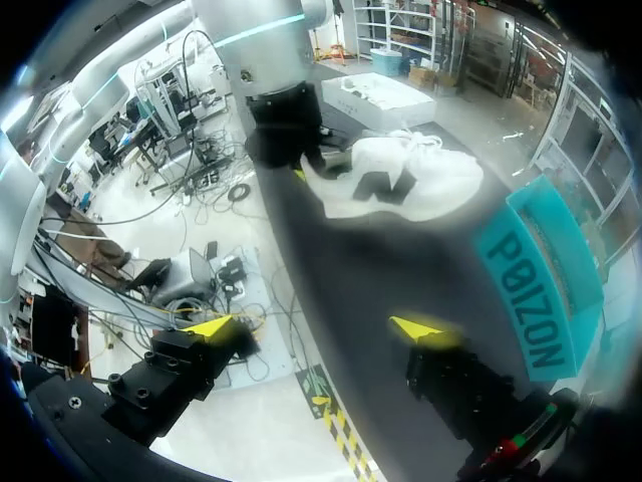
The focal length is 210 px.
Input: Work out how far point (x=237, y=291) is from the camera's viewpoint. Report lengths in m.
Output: around 1.079 m
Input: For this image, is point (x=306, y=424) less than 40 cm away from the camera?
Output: no
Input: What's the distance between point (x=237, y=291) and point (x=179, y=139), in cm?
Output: around 159.2 cm
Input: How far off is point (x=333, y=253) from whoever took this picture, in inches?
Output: around 17.0 in
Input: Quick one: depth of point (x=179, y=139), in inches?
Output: around 60.7 in
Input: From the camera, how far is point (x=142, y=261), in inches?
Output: around 58.0 in
